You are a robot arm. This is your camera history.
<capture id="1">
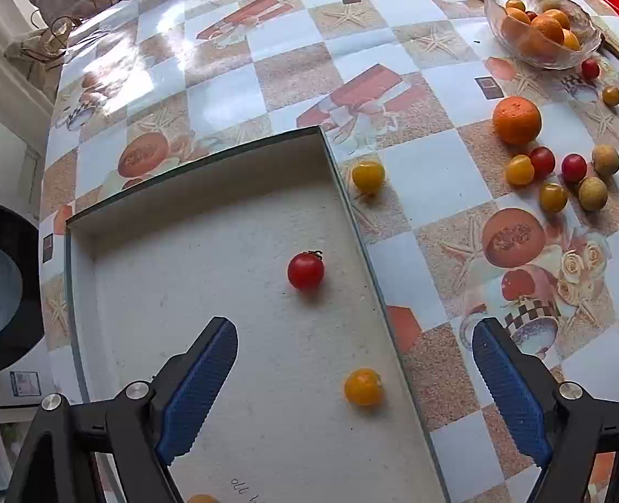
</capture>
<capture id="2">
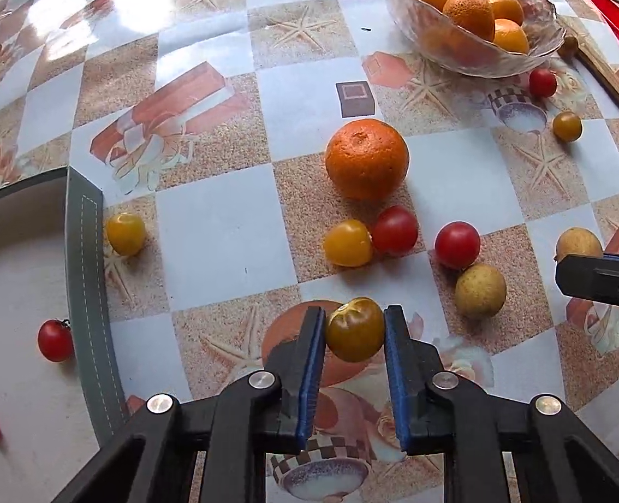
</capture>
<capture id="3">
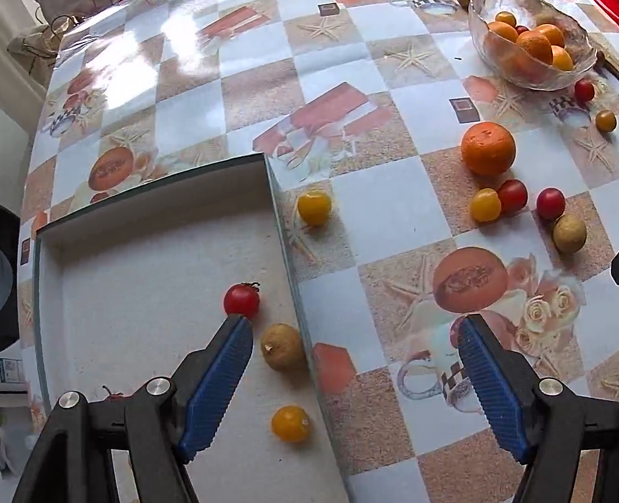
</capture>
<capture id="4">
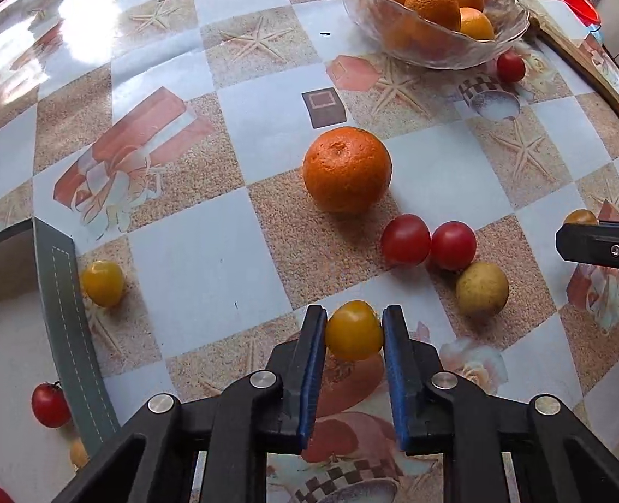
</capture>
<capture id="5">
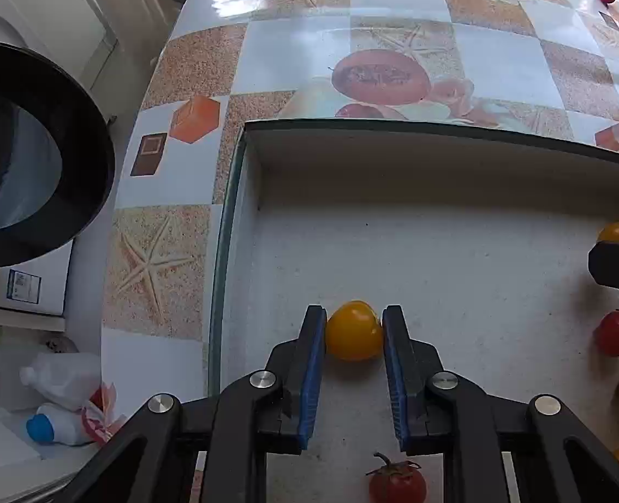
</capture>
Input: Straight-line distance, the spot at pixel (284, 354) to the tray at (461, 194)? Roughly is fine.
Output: Approximately 10 centimetres
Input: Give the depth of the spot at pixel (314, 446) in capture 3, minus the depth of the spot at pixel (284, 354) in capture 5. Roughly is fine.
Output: 8 centimetres
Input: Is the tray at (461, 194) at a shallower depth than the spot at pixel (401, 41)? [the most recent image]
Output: Yes
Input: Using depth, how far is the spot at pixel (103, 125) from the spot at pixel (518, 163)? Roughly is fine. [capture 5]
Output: Approximately 44 centimetres
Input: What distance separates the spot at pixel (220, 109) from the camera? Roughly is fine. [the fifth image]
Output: Approximately 17 centimetres
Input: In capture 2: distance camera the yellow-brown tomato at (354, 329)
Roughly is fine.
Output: Approximately 11 centimetres
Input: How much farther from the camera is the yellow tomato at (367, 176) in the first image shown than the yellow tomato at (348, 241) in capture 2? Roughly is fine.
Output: 6 centimetres
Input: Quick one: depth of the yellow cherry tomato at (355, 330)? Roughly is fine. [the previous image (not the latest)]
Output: Approximately 11 centimetres
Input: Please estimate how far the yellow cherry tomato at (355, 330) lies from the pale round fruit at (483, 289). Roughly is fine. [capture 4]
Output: Approximately 6 centimetres
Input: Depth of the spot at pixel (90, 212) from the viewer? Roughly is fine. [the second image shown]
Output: Approximately 15 centimetres
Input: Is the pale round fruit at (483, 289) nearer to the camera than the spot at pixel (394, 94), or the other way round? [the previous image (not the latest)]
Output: The pale round fruit at (483, 289)
